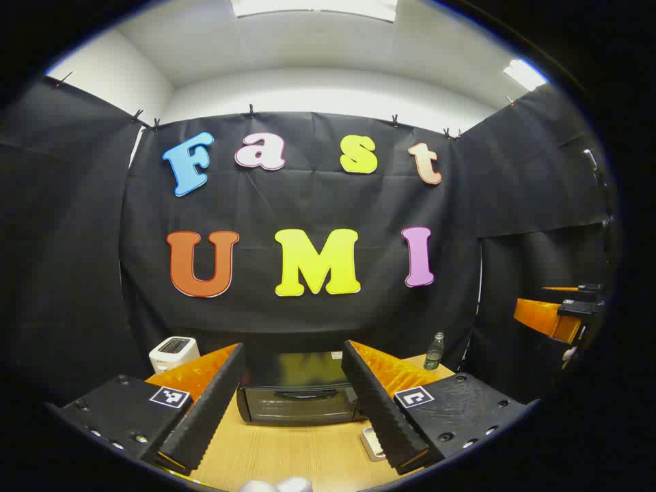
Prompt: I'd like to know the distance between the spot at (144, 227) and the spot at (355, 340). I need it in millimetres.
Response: 980

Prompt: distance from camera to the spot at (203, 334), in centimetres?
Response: 65.4

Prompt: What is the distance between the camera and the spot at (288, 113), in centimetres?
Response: 81.7

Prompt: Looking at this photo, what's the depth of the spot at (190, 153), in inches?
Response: 28.8

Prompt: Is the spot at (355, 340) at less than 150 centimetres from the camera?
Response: yes

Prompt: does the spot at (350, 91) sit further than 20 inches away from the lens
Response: yes

